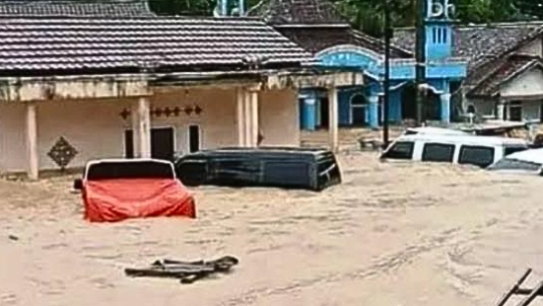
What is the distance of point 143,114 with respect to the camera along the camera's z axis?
3263 cm

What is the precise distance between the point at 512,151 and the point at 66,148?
1062cm

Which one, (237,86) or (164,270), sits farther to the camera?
(237,86)

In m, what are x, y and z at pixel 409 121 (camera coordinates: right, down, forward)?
(4.91, -1.10, 48.91)

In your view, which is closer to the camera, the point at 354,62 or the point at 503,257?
the point at 503,257

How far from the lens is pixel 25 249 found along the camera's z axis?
21350 millimetres

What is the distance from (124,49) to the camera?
34.4 m

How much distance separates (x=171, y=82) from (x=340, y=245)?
12547mm

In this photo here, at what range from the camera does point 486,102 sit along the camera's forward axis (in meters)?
50.6

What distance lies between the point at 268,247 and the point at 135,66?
12.9m

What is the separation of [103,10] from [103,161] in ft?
60.4

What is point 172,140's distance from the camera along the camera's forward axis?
35.1 meters

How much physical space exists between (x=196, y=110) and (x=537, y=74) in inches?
755

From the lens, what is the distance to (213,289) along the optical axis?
1750cm

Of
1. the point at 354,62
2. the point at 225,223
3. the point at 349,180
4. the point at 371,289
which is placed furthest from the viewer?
the point at 354,62

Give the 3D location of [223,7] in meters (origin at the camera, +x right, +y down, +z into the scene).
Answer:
(-1.69, -5.08, 48.05)

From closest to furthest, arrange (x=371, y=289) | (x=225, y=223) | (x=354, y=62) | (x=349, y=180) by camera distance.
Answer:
1. (x=371, y=289)
2. (x=225, y=223)
3. (x=349, y=180)
4. (x=354, y=62)

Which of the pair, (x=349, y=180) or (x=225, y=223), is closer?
(x=225, y=223)

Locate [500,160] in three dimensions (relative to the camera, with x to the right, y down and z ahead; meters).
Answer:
(5.29, 0.17, 31.81)

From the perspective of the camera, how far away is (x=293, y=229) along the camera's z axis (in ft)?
76.0

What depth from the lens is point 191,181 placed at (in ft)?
96.9

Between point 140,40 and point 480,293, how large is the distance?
1959 cm

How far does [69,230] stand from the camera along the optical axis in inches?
912
